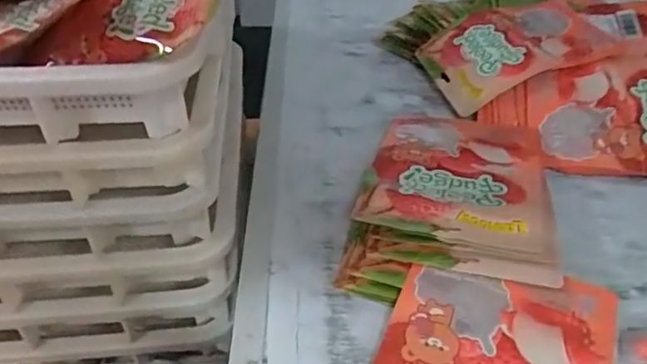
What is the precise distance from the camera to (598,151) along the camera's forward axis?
58.8 cm

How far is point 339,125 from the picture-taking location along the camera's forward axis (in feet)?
2.204

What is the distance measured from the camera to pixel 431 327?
414mm

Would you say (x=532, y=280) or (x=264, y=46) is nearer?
(x=532, y=280)

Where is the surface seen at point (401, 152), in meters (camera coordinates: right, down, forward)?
(0.079, -0.030, 0.563)

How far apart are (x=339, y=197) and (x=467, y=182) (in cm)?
12.6

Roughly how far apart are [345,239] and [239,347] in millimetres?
145

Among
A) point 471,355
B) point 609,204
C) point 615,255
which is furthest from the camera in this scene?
point 609,204

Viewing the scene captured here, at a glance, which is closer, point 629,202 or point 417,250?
point 417,250

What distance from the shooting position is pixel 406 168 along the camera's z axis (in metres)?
0.537

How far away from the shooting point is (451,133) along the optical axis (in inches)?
23.28

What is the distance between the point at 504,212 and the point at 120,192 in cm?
33.5

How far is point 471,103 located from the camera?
0.655 meters

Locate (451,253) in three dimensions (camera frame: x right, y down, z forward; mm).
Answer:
(104, 58, 453)

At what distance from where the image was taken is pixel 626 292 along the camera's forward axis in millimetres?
470

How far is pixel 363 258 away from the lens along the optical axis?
18.36 inches

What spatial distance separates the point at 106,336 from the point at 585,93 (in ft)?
1.907

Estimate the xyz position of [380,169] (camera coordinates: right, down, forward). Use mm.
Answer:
(56, -13, 542)

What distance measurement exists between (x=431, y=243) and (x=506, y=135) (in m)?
0.211

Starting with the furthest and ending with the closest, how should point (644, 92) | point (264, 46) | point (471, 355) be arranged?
point (264, 46) → point (644, 92) → point (471, 355)

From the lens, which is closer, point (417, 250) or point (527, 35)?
point (417, 250)

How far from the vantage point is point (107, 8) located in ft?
1.467

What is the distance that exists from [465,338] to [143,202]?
288 millimetres
